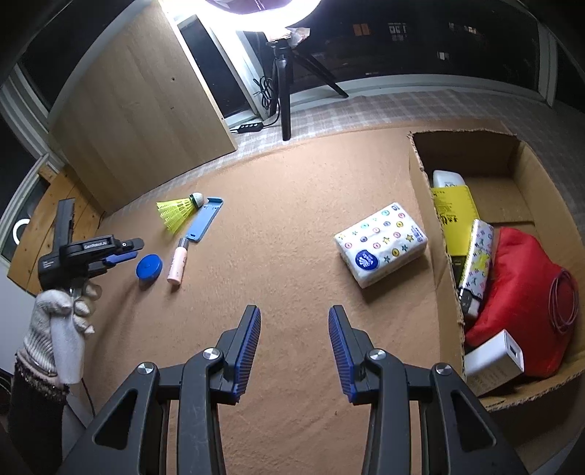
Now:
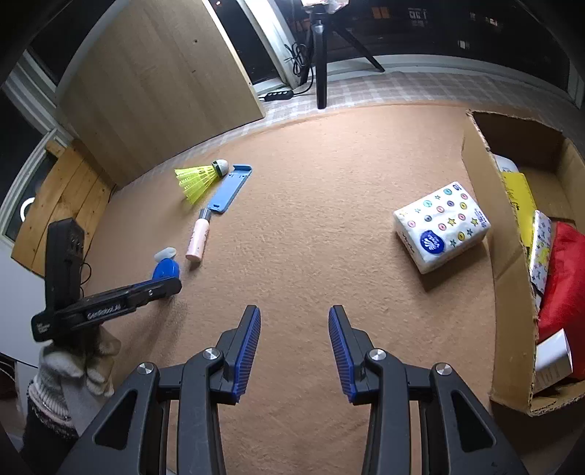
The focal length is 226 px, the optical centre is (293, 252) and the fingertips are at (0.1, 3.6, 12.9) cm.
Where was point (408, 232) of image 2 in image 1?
[345, 253]
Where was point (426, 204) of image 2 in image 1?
[363, 227]
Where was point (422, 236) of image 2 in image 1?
[357, 255]
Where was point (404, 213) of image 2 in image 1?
[342, 236]
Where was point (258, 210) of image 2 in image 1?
[227, 239]
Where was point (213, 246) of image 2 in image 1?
[190, 272]
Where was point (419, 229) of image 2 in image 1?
[355, 249]
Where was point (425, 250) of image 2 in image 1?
[359, 267]
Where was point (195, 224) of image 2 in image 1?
[175, 252]
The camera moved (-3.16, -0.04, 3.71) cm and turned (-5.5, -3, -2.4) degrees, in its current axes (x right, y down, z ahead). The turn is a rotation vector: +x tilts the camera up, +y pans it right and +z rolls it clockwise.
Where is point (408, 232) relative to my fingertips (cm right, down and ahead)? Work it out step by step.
Match in image 1: (345, 253)
Lens distortion: too large to triangulate
Estimated depth ≈ 15.6 cm
Right of the camera ≈ 8.8 cm
Down from the camera ≈ -1.5 cm
From the fingertips = (right, down, depth) - fingertips = (8.8, -1.5, 15.6) - (0.1, 3.6, 12.9) = (8.7, -5.1, 2.7) cm
Is that point where the fingertips would close? no
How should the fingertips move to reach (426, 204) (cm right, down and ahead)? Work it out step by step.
Match in image 1: (363, 227)
Lens distortion: too large to triangulate
Estimated depth ≈ 15.7 cm
Right of the camera ≈ 10.8 cm
Down from the camera ≈ -3.8 cm
From the fingertips = (right, down, depth) - fingertips = (10.8, -3.8, 15.7) - (0.1, 3.6, 12.9) = (10.7, -7.4, 2.8) cm
Is that point where the fingertips would close? no
